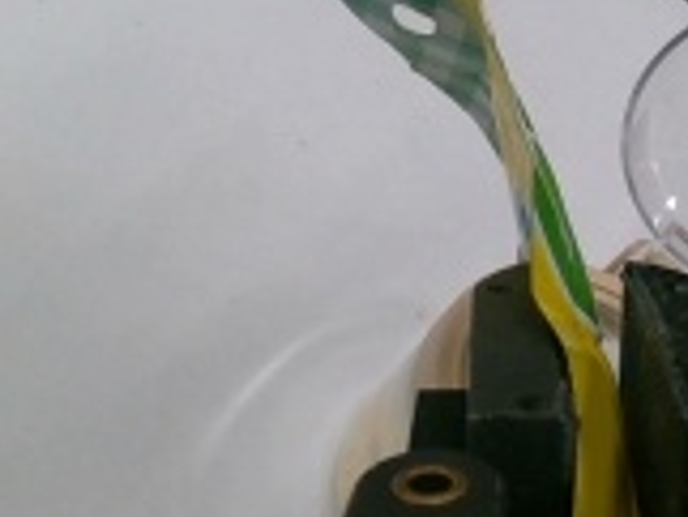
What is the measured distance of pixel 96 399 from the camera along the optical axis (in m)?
0.291

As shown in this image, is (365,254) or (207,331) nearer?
(207,331)

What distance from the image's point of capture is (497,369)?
88 millimetres

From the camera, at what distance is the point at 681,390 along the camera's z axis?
79 millimetres

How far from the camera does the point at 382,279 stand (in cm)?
33.6

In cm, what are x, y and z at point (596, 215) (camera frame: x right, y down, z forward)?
(10.5, -1.8, 37.6)

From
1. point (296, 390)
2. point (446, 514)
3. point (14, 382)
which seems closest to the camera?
point (446, 514)

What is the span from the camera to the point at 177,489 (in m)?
0.284

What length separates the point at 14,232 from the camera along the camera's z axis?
0.309m

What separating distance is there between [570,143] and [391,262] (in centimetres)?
10.6

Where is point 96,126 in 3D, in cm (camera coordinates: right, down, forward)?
(-8.1, -4.4, 33.4)

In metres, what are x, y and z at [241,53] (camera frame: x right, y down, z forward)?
(-0.036, -0.076, 0.365)

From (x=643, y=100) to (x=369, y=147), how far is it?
158mm

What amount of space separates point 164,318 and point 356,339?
0.063 metres

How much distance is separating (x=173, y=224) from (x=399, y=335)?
8.5cm

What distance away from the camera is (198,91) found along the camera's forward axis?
352 millimetres

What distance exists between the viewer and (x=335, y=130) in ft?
1.183

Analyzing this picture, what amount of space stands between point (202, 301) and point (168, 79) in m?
0.088

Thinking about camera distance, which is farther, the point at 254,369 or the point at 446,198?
the point at 446,198

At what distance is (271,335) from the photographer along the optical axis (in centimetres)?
31.5

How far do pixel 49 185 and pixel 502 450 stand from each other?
266mm

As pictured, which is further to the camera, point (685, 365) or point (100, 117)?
point (100, 117)

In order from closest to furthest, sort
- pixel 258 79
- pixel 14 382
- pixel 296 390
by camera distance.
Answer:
pixel 14 382 → pixel 296 390 → pixel 258 79
